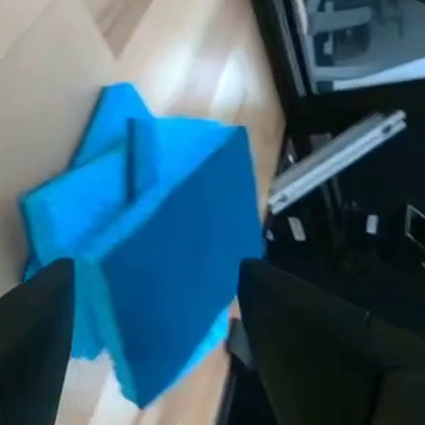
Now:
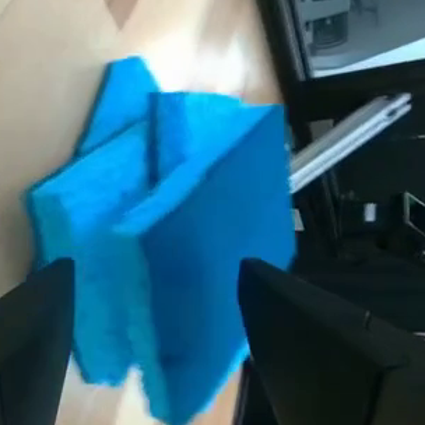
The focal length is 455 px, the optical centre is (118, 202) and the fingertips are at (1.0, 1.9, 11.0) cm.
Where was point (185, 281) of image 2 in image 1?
[152, 286]
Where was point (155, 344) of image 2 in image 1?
[122, 339]
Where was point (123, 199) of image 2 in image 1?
[105, 208]
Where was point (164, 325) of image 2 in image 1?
[131, 323]
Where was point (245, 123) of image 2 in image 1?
[211, 146]
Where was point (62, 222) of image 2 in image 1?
[50, 226]
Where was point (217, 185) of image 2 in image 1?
[182, 202]
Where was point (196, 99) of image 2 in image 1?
[170, 124]
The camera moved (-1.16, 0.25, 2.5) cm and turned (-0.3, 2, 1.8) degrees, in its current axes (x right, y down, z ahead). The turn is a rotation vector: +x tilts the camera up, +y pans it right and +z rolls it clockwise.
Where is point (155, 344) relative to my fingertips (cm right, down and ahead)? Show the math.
In image 1: (122, 339)
Lens distortion: small
Corrected for the turn = (122, 339) rotated by (0.3, -2, -1.8) degrees = (110, 336)
Shift in x = 110 - 155 = -45 px
Pixels from centre = 110 - 118 = -8 px
Depth = (focal length * move right - pixels from centre * move ahead) / shift = (455 * (-1.16) - (-8) * 2.5) / (-45) = (-527.8 - (-20)) / (-45) = -507.8 / (-45) = 11.3 cm
Right of the camera = (x - centre x) * depth / focal length = (155 - 118) * 11.3 / 455 = 0.9 cm
Down from the camera = (y - centre y) * depth / focal length = (344 - 202) * 11.3 / 455 = 3.5 cm
Offset = (right, down, depth) - fingertips = (0.9, 3.5, 11.3) - (1.0, 1.9, 11.0) = (-0.1, 1.6, 0.3) cm
Between the fingers? maybe
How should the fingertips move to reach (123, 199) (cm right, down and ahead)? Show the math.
In image 1: (105, 208)
Lens distortion: small
Corrected for the turn = (105, 208) rotated by (0.3, -2, -1.8) degrees = (89, 206)
Shift in x = 89 - 123 = -34 px
Pixels from centre = 89 - 118 = -29 px
Depth = (focal length * move right - pixels from centre * move ahead) / shift = (455 * (-1.16) - (-29) * 2.5) / (-34) = (-527.8 - (-72.5)) / (-34) = -455.3 / (-34) = 13.4 cm
Right of the camera = (x - centre x) * depth / focal length = (123 - 118) * 13.4 / 455 = 0.1 cm
Down from the camera = (y - centre y) * depth / focal length = (199 - 202) * 13.4 / 455 = -0.1 cm
Offset = (right, down, depth) - fingertips = (0.1, -0.1, 13.4) - (1.0, 1.9, 11.0) = (-0.9, -2.0, 2.4) cm
Between the fingers? no
